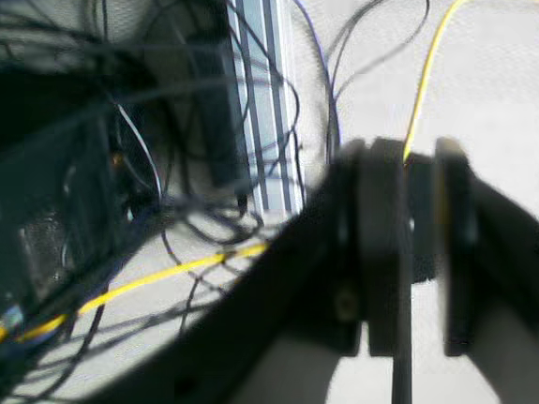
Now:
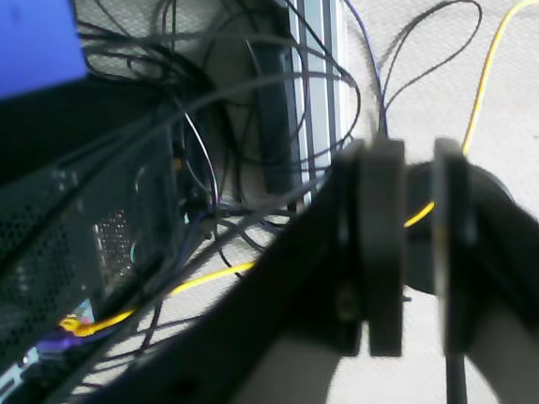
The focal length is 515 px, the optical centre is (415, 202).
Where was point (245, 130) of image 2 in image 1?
[188, 125]
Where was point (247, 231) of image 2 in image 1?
[198, 226]
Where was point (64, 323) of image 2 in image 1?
out of view
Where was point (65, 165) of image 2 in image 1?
out of view
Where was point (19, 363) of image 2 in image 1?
out of view
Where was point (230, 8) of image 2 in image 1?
out of view
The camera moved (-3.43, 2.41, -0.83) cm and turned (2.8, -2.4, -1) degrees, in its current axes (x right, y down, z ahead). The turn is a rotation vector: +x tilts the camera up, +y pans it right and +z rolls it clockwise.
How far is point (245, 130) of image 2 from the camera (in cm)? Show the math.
In image 1: (188, 125)
Lens distortion: small
Corrected for the turn = (188, 125) rotated by (-2.8, 2.4, 1) degrees = (216, 148)
Parallax in x = 216 - 245 = -29 px
Pixels from centre = 216 - 415 = -199 px
Depth = (focal length * move right - pixels from centre * move ahead) / parallax = (515 * (-3.43) - (-199) * (-0.83)) / (-29) = (-1766.45 - 165.17) / (-29) = -1931.62 / (-29) = 66.6 cm
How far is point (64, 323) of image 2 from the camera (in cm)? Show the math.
In image 1: out of view, so can't triangulate
Estimated depth ≈ 47.0 cm
